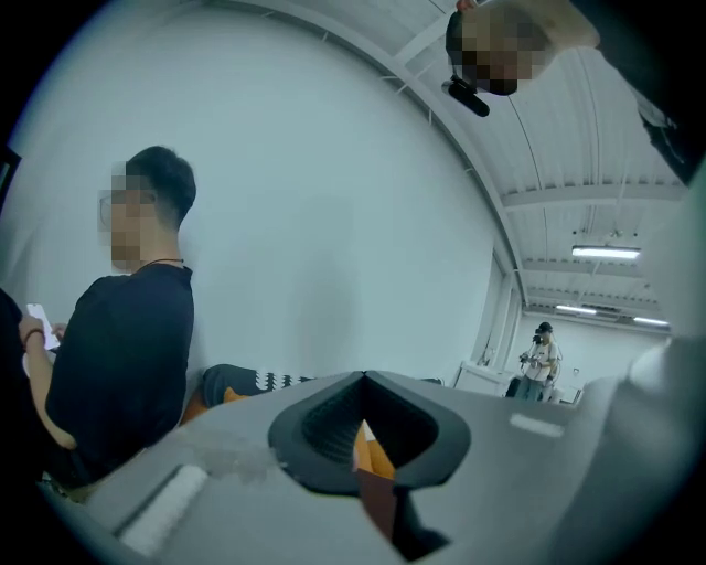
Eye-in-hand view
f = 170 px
Estimate depth: the spot at pixel x=473, y=266. No need to be exact. 139 centimetres
How far does the spot at pixel x=253, y=255 lie from the point of view of this shot? No need to be exact. 50 centimetres
Figure out whether the spot at pixel x=503, y=317 or the spot at pixel x=477, y=202 is nearer the camera. the spot at pixel x=477, y=202
Is the spot at pixel x=314, y=318 less than 81 centimetres from the camera? True or false? true
